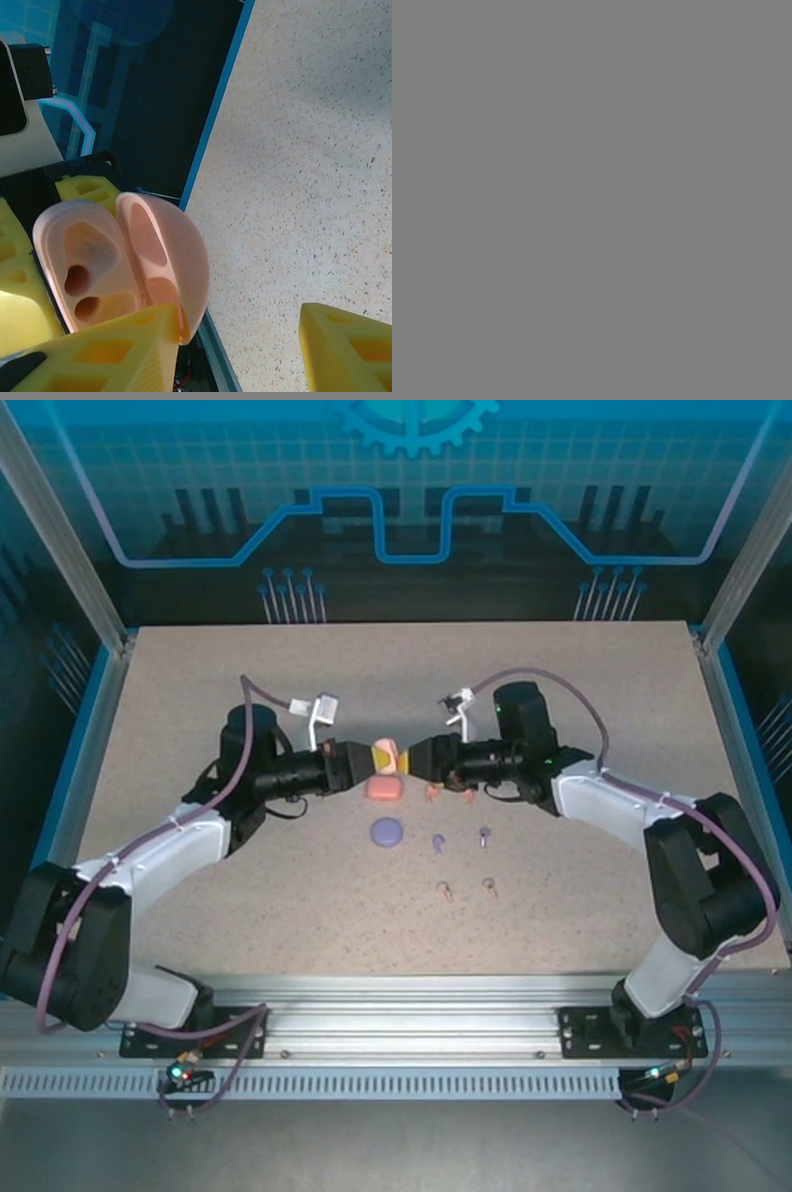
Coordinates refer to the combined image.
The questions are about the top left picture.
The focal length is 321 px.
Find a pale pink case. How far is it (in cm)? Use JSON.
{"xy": [119, 261], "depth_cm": 9.6}
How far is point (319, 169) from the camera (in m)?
0.328
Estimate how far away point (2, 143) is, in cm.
14.1
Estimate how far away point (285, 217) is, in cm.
36.3
